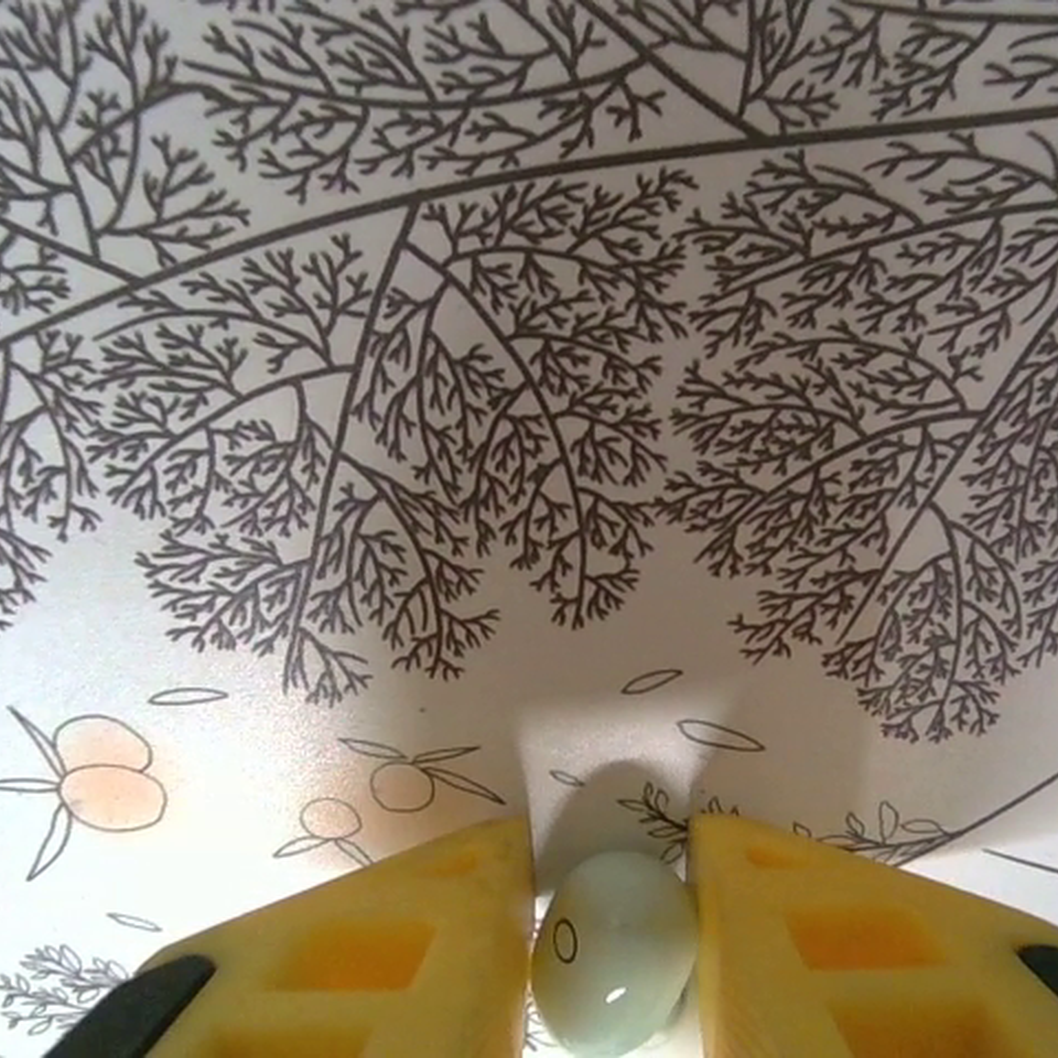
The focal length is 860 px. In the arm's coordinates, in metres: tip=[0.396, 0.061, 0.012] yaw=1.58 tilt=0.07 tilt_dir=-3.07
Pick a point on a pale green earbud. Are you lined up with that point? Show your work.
Pale green earbud: at (616, 948)
Spot straight below the gripper: (610, 856)
Error right in the picture ≈ 0.001 m
Error up in the picture ≈ -0.001 m
Picture right, in the arm's axes = (cos(yaw), sin(yaw)) = (cos(1.58), sin(1.58)) = (-0.009, 1.000)
Picture up, in the arm's axes = (-sin(yaw), cos(yaw)) = (-1.000, -0.009)
Move = error right · picture right + error up · picture up = 0.001 · (-0.009, 1.000) + (-0.001) · (-1.000, -0.009) = (0.001, 0.001) m
New position = tip + move = (0.396, 0.061) + (0.001, 0.001) = (0.397, 0.062) m
Distance to move = √(0.001² + 0.001²) = 0.001 m
Lined up (within 0.02 m)? 0.001 < 0.02, so yes
